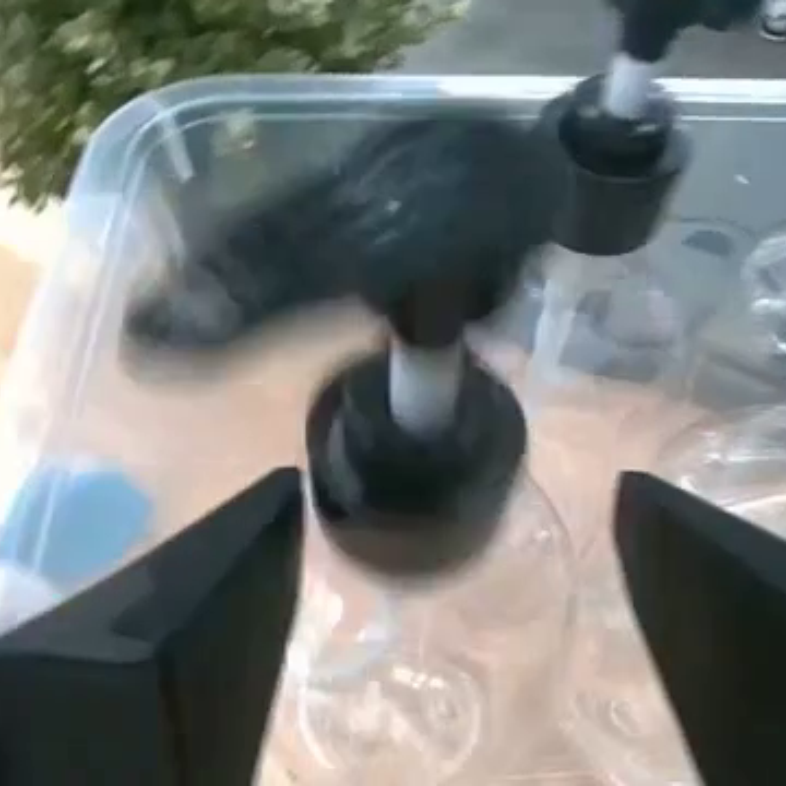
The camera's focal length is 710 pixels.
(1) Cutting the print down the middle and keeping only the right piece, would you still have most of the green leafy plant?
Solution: No.
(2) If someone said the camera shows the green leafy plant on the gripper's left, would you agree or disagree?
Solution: Agree.
